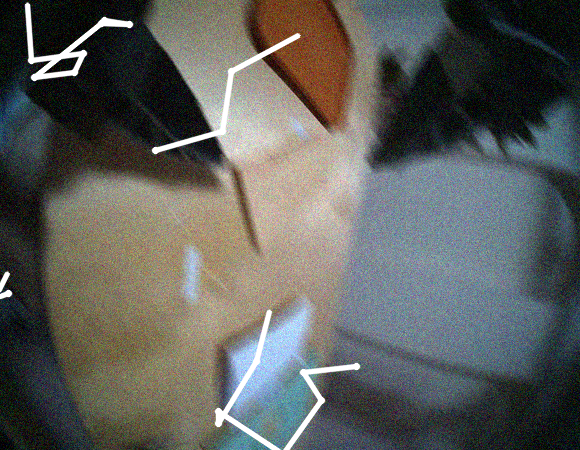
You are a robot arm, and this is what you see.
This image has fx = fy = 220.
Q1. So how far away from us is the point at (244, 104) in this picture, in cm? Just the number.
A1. 19.4

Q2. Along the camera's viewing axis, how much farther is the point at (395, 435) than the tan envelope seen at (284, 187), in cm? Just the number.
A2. 113.4

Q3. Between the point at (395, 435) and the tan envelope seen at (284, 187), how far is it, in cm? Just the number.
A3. 217.9

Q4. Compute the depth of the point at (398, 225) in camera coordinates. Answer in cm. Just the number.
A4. 150.3

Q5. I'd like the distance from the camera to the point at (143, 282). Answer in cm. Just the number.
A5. 14.4

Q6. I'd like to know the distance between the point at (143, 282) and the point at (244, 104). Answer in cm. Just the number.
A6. 17.0

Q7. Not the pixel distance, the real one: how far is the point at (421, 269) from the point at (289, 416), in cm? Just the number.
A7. 132.3

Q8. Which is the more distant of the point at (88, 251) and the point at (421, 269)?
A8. point at (421, 269)

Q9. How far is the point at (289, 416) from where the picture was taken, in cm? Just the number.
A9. 44.6

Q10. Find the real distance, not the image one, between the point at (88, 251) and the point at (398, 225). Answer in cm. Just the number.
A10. 163.2

